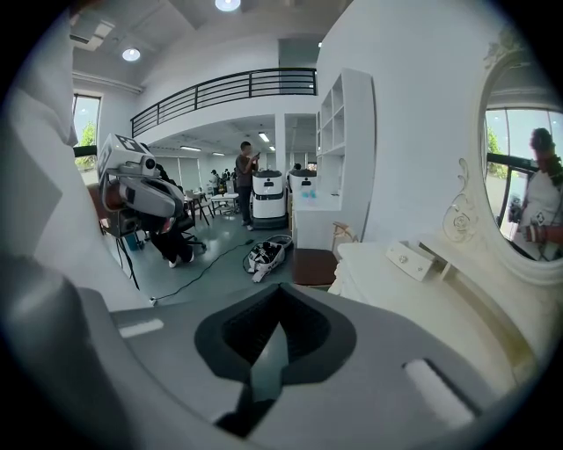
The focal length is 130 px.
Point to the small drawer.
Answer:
[412,259]

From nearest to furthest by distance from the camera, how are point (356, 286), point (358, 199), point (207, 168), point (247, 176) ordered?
point (356, 286) < point (358, 199) < point (247, 176) < point (207, 168)

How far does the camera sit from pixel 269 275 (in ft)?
4.761

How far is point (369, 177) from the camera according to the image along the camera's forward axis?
944 mm

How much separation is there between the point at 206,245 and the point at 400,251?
2369 mm

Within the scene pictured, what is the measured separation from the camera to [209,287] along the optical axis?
1254mm

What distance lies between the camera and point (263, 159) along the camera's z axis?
15.952 feet

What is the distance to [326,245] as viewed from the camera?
46.08 inches

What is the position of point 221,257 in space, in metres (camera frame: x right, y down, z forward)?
(-0.846, 0.511, 1.747)

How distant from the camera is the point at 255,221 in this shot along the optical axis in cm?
253.4

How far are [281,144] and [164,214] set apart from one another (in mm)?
3193

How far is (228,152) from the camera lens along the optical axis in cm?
450.4

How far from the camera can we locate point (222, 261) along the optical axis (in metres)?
1.676

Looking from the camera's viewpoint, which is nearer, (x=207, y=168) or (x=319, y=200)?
(x=319, y=200)

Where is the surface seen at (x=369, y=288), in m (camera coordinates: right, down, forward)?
(0.260, 0.198, 0.327)

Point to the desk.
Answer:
[423, 315]

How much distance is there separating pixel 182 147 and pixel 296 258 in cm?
580.1

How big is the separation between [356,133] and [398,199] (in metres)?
0.582
